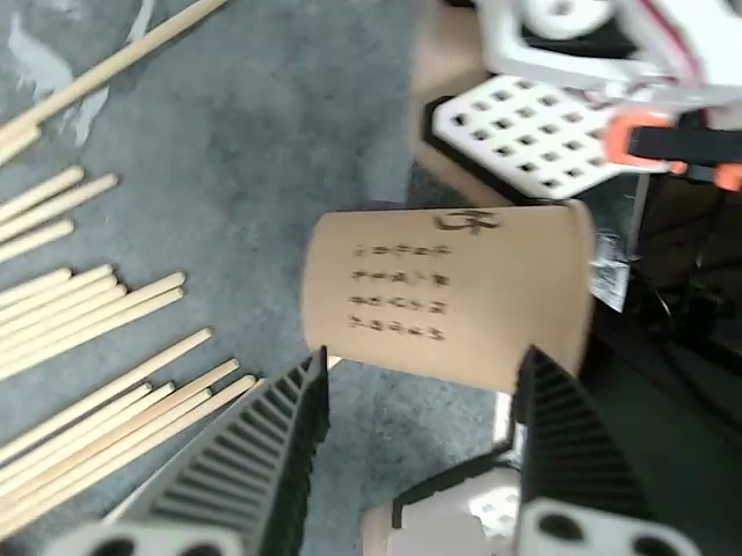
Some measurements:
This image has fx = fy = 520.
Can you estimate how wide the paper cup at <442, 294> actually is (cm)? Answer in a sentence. The breadth of the paper cup at <442, 294> is about 5.6 centimetres.
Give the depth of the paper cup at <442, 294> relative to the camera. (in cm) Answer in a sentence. The paper cup at <442, 294> has a depth from the camera of 15.9 centimetres.
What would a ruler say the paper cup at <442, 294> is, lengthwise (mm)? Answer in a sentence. At full length, the paper cup at <442, 294> measures close to 90 millimetres.
